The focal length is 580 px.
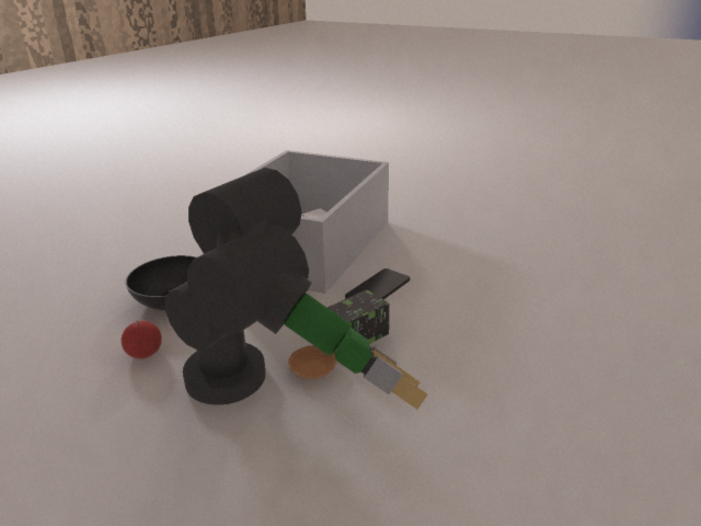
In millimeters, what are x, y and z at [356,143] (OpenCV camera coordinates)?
(23, -460, 2231)

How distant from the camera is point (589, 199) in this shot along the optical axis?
1.699m

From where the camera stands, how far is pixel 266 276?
2.310 ft

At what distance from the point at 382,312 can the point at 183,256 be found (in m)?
0.490

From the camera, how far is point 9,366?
1055 millimetres

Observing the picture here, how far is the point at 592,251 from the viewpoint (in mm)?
1414

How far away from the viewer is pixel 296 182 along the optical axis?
5.337 feet

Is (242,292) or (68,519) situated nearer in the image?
(242,292)

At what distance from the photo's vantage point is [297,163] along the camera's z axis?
1.598 metres

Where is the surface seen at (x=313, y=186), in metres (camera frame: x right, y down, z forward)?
(-0.102, -0.211, 1.610)

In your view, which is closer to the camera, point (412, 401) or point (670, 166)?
point (412, 401)

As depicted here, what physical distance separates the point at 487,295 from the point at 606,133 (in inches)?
55.05

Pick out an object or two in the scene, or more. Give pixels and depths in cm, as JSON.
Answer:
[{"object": "bowl", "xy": [311, 363], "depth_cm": 104.3}, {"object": "phone", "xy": [381, 284], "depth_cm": 127.5}]

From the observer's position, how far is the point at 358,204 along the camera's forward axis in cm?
135.1

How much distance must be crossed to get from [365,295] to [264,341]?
21.1 centimetres

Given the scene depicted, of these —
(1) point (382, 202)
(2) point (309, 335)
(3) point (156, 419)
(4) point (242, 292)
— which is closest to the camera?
(4) point (242, 292)

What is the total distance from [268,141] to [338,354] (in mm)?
1706

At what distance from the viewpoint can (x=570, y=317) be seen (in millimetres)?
1166
